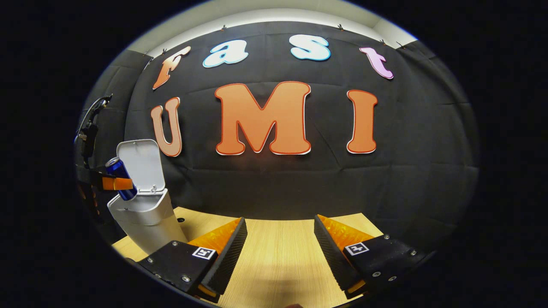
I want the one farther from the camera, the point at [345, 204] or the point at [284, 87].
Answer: The point at [345, 204].
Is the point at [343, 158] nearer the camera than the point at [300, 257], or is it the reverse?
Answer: The point at [300, 257].
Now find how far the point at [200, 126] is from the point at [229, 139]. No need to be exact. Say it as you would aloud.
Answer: Fifteen centimetres.
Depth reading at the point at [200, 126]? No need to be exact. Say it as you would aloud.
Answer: Fifty centimetres.
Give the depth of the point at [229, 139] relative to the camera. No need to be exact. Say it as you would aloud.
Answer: Fifty centimetres.
